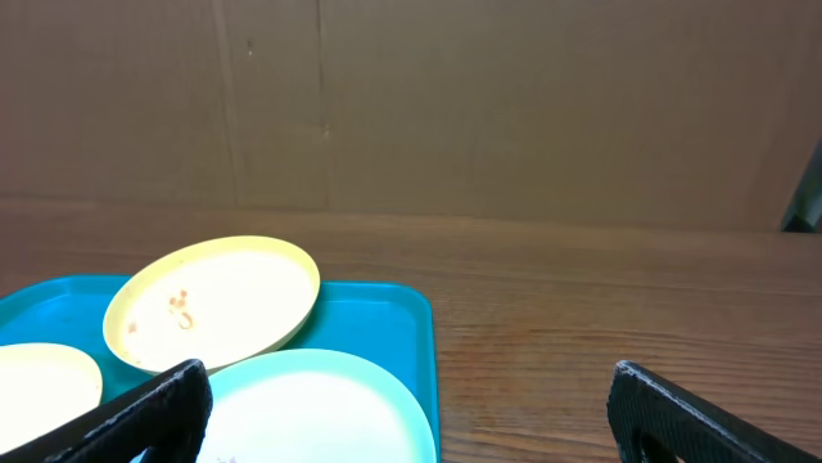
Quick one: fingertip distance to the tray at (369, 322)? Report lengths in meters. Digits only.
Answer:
0.309
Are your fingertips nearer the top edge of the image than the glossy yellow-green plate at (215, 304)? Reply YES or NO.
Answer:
NO
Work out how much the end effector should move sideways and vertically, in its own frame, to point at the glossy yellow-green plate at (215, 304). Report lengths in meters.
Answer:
0.191 to the left and 0.165 down
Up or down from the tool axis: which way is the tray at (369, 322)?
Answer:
down
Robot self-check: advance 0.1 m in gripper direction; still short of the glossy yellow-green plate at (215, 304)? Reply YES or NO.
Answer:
YES
